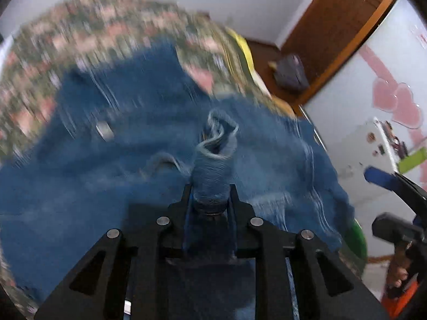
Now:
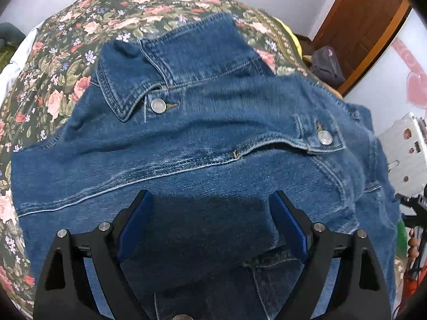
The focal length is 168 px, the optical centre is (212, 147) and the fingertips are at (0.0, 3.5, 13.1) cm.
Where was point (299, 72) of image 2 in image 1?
[236, 89]
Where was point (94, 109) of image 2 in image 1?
[56, 131]
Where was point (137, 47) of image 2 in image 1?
[90, 75]
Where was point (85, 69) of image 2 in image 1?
[50, 90]
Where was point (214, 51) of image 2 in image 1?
[153, 78]
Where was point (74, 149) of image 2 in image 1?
[43, 167]
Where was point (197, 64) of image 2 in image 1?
[137, 91]
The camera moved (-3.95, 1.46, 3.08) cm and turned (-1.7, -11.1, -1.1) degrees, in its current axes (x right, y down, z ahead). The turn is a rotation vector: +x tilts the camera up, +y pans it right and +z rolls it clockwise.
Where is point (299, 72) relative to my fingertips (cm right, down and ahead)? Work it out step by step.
In image 1: (236, 89)
Lens distortion: too large to triangulate
Depth ≈ 20.4 cm
Right of the camera ≈ 12.9 cm
Down from the camera ≈ -11.1 cm
Offset = (right, down, depth) − fingertips = (12.9, -11.1, 20.4) − (0.0, 3.5, 13.1) = (12.9, -14.6, 7.3) cm
If I closed now, would that point be between the fingertips? no
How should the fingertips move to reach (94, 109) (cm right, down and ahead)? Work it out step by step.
In image 1: (56, 131)
Lens distortion: too large to triangulate
Depth ≈ 15.1 cm
Right of the camera ≈ -13.3 cm
Down from the camera ≈ -4.3 cm
Offset = (right, down, depth) − fingertips = (-13.3, -4.3, 15.1) − (0.0, 3.5, 13.1) = (-13.3, -7.8, 2.0) cm
If I closed now, would that point be between the fingertips? no
